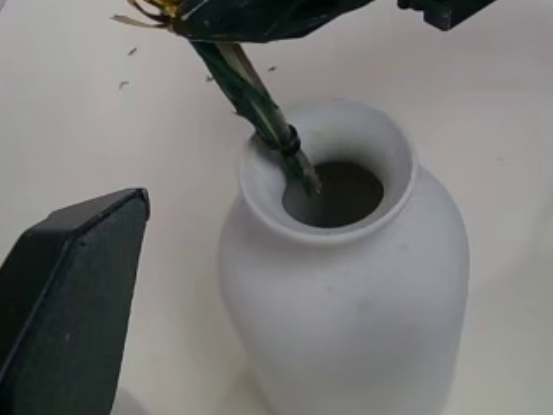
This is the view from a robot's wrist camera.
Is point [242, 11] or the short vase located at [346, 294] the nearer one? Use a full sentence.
In the depth comparison of point [242, 11] and the short vase located at [346, 294], the closer one is point [242, 11].

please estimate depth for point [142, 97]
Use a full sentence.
The distance between the lens and point [142, 97] is 37.8 centimeters.

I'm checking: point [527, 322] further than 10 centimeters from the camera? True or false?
true

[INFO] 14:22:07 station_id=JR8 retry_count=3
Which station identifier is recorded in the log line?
The recorded station identifier is JR8.

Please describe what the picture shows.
A green stem, apparently held by a dark gripper, is at the mouth of a white vase on a pale surface with a few small dark specks scattered on it.

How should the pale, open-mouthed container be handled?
Gently, keeping it upright.

